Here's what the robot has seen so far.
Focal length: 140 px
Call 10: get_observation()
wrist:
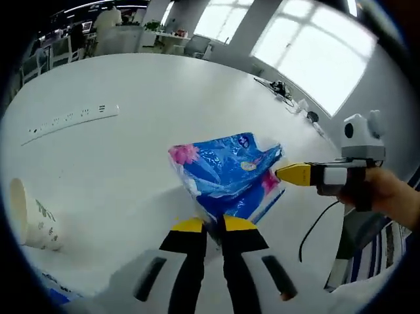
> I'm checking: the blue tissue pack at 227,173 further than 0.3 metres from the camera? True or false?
False.
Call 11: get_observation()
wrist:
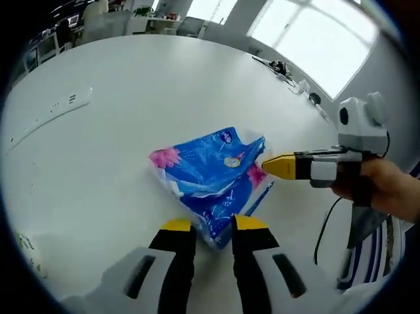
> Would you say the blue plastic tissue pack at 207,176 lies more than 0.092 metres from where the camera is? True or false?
True.
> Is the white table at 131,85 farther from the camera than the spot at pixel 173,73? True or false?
False.
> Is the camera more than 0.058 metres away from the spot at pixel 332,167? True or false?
True.
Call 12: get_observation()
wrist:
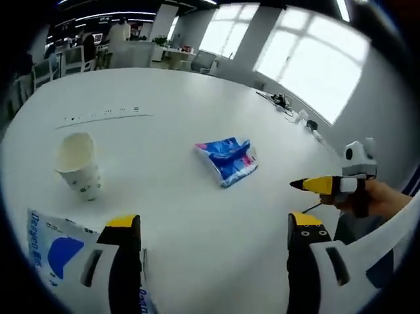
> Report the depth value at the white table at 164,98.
0.425 metres.
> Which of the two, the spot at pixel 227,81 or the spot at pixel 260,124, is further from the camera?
The spot at pixel 227,81.
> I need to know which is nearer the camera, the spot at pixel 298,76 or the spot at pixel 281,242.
The spot at pixel 281,242.
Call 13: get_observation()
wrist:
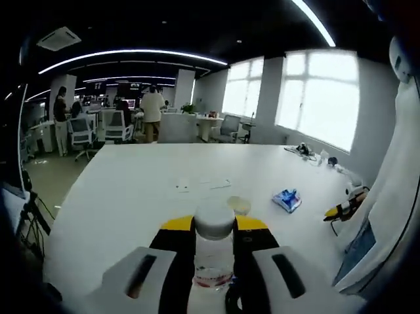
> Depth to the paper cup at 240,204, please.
0.353 metres.
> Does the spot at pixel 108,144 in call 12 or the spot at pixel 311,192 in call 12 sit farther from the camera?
The spot at pixel 311,192 in call 12.
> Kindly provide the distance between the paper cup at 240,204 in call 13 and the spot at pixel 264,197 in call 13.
0.228 metres.
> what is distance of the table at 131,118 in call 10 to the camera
0.224 metres.
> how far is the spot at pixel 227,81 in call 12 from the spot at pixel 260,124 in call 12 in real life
0.667 metres.
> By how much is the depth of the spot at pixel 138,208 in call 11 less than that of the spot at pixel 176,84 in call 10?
0.270 metres.
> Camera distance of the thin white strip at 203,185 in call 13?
0.560 metres.
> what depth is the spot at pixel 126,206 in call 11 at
0.102 metres.
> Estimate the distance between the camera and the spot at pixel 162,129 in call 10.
0.239 metres.
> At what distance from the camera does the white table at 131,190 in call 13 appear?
0.440 metres.
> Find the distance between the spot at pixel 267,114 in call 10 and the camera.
0.504 metres.
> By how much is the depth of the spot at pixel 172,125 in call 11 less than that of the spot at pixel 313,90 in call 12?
1.358 metres.
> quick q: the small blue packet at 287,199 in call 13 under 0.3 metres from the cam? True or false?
False.
